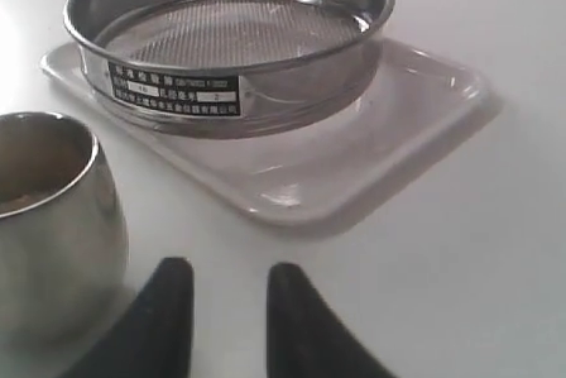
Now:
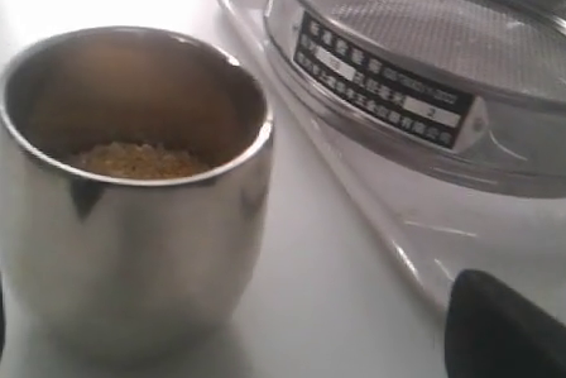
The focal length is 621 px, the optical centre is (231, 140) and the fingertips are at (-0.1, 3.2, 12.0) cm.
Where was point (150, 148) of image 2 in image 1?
[28, 196]
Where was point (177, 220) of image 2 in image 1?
[57, 225]
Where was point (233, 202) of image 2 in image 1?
[90, 201]
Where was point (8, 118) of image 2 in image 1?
out of view
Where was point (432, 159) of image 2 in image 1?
[234, 127]
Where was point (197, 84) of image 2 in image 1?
[44, 141]
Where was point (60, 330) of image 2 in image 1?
[12, 333]
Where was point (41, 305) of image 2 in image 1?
out of view
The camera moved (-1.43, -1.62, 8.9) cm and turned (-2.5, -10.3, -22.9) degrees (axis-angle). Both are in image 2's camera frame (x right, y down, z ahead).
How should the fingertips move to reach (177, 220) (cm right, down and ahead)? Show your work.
Match in image 1: (57, 225)
Lens distortion: small
With the camera's turn undone = (57, 225) rotated by (2.5, 10.3, 22.9) degrees = (157, 146)
Parallax in y = 146 - 220 = -74 px
Pixels from centre = 146 - 140 = 6 px
Depth = (focal length × move down - pixels from centre × move ahead) / parallax = (621 × (-1.62) - 6 × 8.9) / (-74) = (-1006.02 - 53.4) / (-74) = -1059.42 / (-74) = 14.3 cm
Right of the camera = (x - centre x) × depth / focal length = (177 - 231) × 14.3 / 621 = -1.2 cm
Down from the camera = (y - centre y) × depth / focal length = (220 - 140) × 14.3 / 621 = 1.8 cm
From the fingertips = (right, down, depth) - fingertips = (-1.2, 1.8, 14.3) - (-0.1, 3.2, 12.0) = (-1.1, -1.4, 2.3) cm
Would the fingertips close on that exact spot? no
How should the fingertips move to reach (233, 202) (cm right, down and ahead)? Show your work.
Match in image 1: (90, 201)
Lens distortion: small
With the camera's turn undone = (90, 201) rotated by (2.5, 10.3, 22.9) degrees = (194, 137)
Parallax in y = 137 - 202 = -65 px
Pixels from centre = 137 - 140 = -3 px
Depth = (focal length × move down - pixels from centre × move ahead) / parallax = (621 × (-1.62) - (-3) × 8.9) / (-65) = (-1006.02 - (-26.7)) / (-65) = -979.32 / (-65) = 15.1 cm
Right of the camera = (x - centre x) × depth / focal length = (233 - 231) × 15.1 / 621 = 0.0 cm
Down from the camera = (y - centre y) × depth / focal length = (202 - 140) × 15.1 / 621 = 1.5 cm
From the fingertips = (right, down, depth) - fingertips = (0.0, 1.5, 15.1) - (-0.1, 3.2, 12.0) = (0.1, -1.7, 3.1) cm
Would the fingertips close on that exact spot? no
